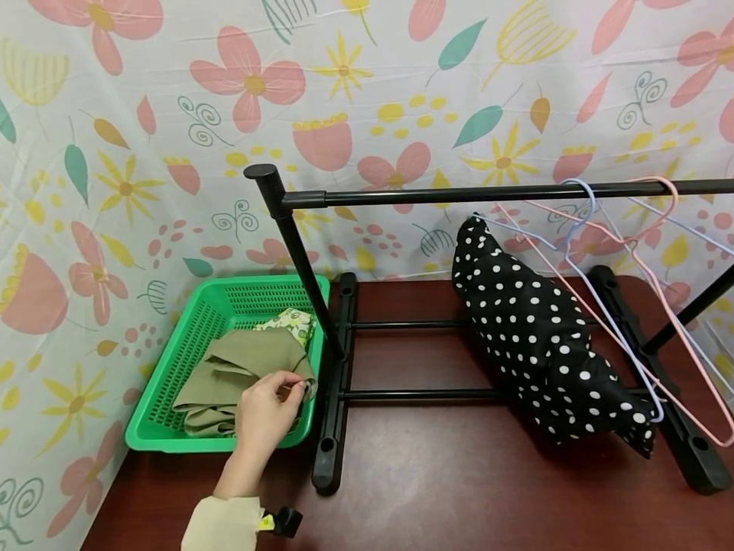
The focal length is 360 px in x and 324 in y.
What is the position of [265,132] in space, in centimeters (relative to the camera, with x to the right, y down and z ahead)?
(-15.1, -23.9, 55.9)

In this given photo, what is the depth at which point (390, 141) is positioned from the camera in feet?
1.797

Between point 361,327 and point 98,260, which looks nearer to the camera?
point 98,260

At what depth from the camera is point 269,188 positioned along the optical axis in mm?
363

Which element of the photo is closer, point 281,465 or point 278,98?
point 278,98

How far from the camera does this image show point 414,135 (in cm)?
54.1

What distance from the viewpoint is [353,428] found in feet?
2.022

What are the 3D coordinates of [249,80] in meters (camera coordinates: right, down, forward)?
(-0.158, -0.292, 0.504)

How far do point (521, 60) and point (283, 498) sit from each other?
0.748 m

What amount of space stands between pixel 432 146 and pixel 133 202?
20.21 inches

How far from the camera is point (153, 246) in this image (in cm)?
70.9

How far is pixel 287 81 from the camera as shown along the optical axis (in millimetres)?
489

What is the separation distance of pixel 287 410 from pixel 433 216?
17.24 inches

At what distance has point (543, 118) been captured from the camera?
49.7 cm

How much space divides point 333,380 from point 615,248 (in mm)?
652

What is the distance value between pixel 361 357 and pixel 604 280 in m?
0.534

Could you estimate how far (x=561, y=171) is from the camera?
21.96 inches

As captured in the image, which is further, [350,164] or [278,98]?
[350,164]

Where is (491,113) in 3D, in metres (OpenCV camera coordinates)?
(0.177, -0.255, 0.502)

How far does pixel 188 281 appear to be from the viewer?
836 mm

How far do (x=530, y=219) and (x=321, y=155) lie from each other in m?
0.399
